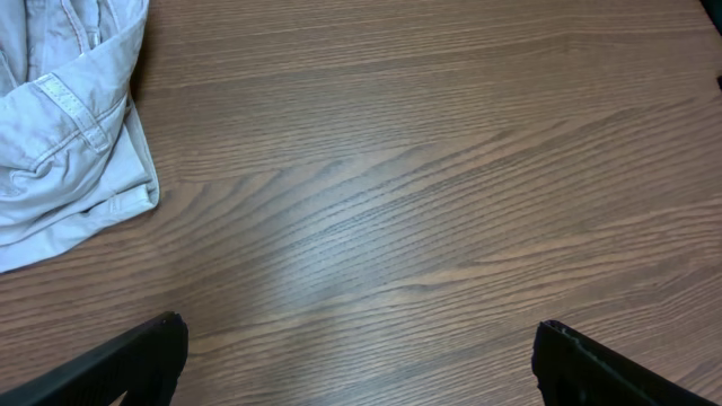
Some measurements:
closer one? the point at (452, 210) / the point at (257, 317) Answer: Of the point at (257, 317) and the point at (452, 210), the one nearer the lens is the point at (257, 317).
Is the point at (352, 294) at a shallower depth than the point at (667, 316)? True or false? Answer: true
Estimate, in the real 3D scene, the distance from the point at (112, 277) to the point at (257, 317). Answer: Straight-line distance, the point at (112, 277) to the point at (257, 317): 11.6 cm.
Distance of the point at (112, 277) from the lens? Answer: The z-distance from the camera to the point at (112, 277) is 28.2 cm.
